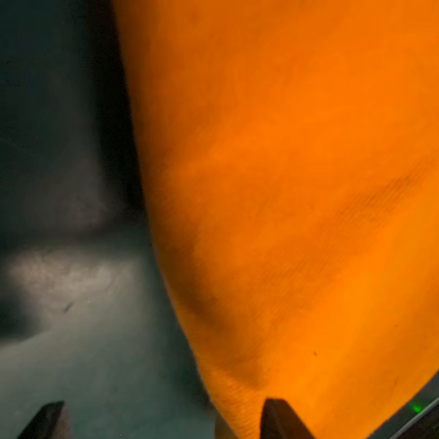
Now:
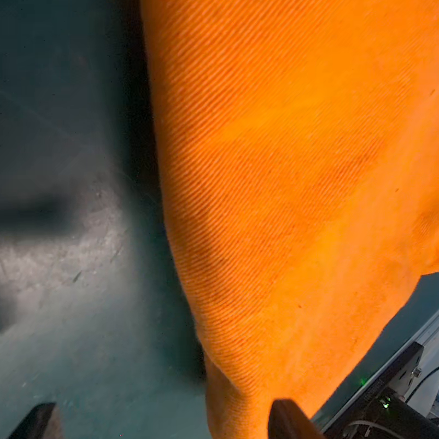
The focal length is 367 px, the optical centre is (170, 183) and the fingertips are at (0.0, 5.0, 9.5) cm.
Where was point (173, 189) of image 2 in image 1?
[157, 217]
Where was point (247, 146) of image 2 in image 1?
[243, 170]
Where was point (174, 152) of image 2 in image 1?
[154, 177]
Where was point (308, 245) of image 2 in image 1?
[324, 284]
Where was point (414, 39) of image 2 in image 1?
out of view
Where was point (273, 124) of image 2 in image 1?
[276, 143]
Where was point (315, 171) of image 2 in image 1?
[337, 198]
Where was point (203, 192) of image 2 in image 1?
[188, 223]
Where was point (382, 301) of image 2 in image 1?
[435, 335]
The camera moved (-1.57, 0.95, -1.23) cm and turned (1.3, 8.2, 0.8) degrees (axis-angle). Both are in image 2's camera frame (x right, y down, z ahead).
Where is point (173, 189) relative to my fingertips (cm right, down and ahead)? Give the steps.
Match in image 1: (157, 217)
Lens distortion: small
With the camera's turn undone = (157, 217) rotated by (-1.3, -8.2, -0.8) degrees = (104, 227)
Parallax in x = 104 - 173 = -69 px
Pixels from centre = 104 - 170 = -66 px
Depth = (focal length · move right - pixels from centre · move ahead) / parallax = (367 · (-1.57) - (-66) · (-1.23)) / (-69) = (-576.19 - 81.18) / (-69) = -657.37 / (-69) = 9.5 cm
Right of the camera = (x - centre x) · depth / focal length = (173 - 170) · 9.5 / 367 = 0.1 cm
Down from the camera = (y - centre y) · depth / focal length = (189 - 183) · 9.5 / 367 = 0.2 cm
From the fingertips = (right, down, depth) - fingertips = (0.1, 0.2, 9.5) - (0.0, 5.0, 9.5) = (0.1, -4.8, 0.0) cm
Would the fingertips close on that exact spot? no
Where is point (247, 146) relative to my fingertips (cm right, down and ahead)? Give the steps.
Match in image 1: (243, 170)
Lens distortion: small
With the camera's turn undone = (243, 170) rotated by (-1.3, -8.2, -0.8) degrees = (189, 178)
Parallax in x = 189 - 247 = -58 px
Pixels from centre = 189 - 170 = 19 px
Depth = (focal length · move right - pixels from centre · move ahead) / parallax = (367 · (-1.57) - 19 · (-1.23)) / (-58) = (-576.19 - (-23.37)) / (-58) = -552.82 / (-58) = 9.5 cm
Right of the camera = (x - centre x) · depth / focal length = (247 - 170) · 9.5 / 367 = 2.0 cm
Down from the camera = (y - centre y) · depth / focal length = (146 - 183) · 9.5 / 367 = -1.0 cm
From the fingertips = (right, down, depth) - fingertips = (2.0, -1.0, 9.5) - (0.0, 5.0, 9.5) = (2.0, -6.0, 0.0) cm
Would the fingertips close on that exact spot? no
